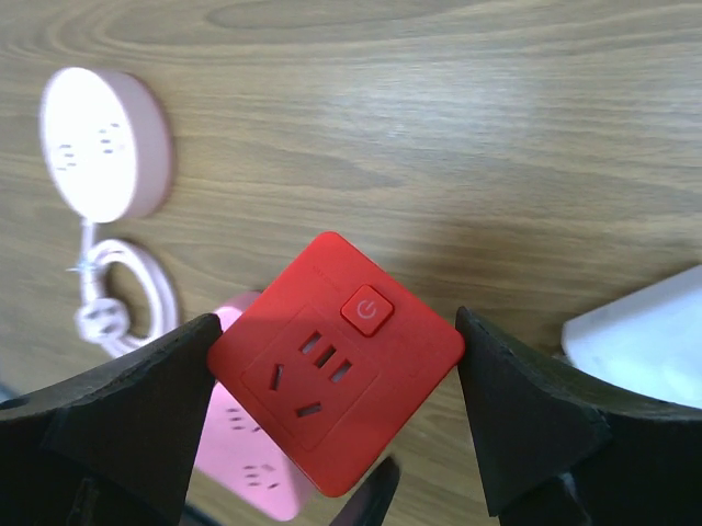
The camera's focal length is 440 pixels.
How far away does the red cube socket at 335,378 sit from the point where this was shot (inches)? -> 5.0 in
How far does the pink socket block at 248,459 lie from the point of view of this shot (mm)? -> 278 mm
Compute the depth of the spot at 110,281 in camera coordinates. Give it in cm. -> 36.2 cm
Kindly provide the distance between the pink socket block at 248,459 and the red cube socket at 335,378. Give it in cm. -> 18.9 cm
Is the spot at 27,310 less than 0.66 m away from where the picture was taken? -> yes
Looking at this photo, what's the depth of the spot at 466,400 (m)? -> 0.135 m
